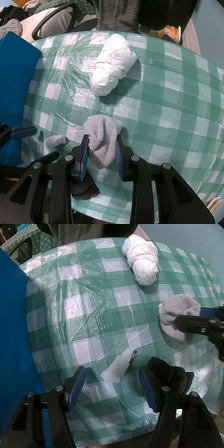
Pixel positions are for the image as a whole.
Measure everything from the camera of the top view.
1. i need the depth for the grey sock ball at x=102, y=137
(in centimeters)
11.5 centimeters or so.
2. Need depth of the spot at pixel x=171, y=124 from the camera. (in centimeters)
The spot at pixel x=171, y=124 sits about 14.5 centimeters away.
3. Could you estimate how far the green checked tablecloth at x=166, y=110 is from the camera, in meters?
About 0.147 meters.
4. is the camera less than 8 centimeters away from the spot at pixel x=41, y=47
No.
